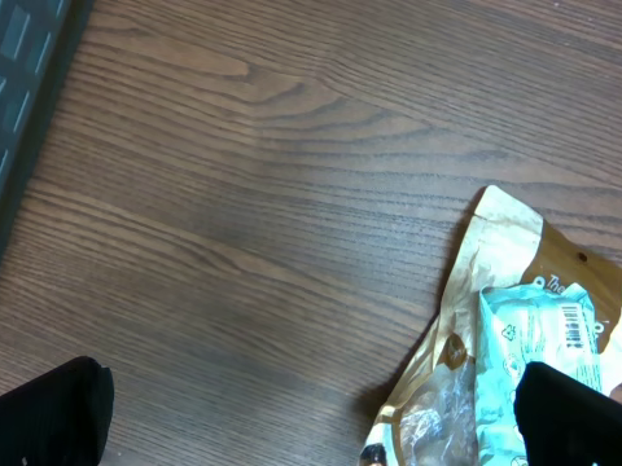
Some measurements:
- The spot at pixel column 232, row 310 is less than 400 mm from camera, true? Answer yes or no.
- Yes.
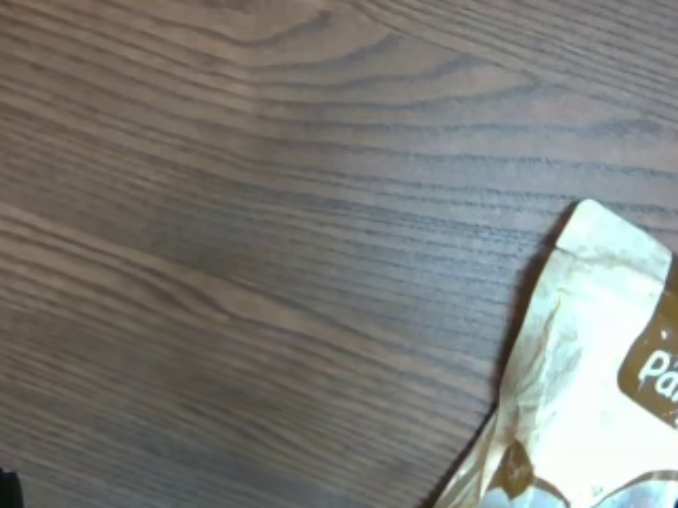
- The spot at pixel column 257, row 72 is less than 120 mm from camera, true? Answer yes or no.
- No.
